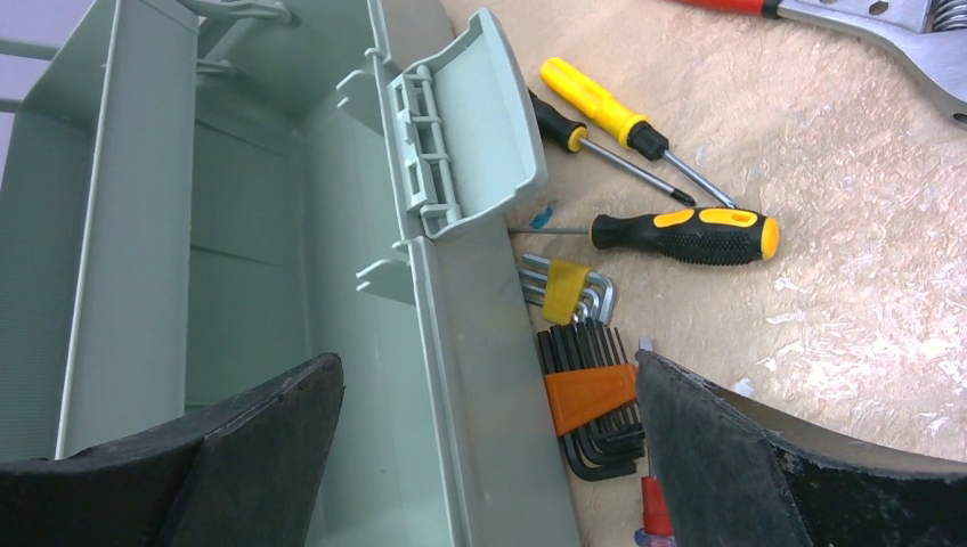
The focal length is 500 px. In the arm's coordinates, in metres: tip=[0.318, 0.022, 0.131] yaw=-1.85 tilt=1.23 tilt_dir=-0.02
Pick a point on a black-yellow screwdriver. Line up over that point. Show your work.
Black-yellow screwdriver: pixel (713, 236)
Spot straight below the gripper: (621, 395)
Gap right in the picture ≈ 0.052 m
Gap up in the picture ≈ 0.062 m
Picture right, in the arm's axes = (cos(yaw), sin(yaw)) = (cos(-1.85), sin(-1.85)) = (-0.276, -0.961)
Picture up, in the arm's axes = (-sin(yaw), cos(yaw)) = (0.961, -0.276)
Move = gap right × picture right + gap up × picture up = 0.052 × (-0.276, -0.961) + 0.062 × (0.961, -0.276) = (0.045, -0.067) m
New position = tip + move = (0.318, 0.022) + (0.045, -0.067) = (0.363, -0.045) m
Length of the move = √(0.045² + (-0.067)²) = 0.081 m
Lined up before the move (within 0.02 m)? 0.081 ≥ 0.02, so no
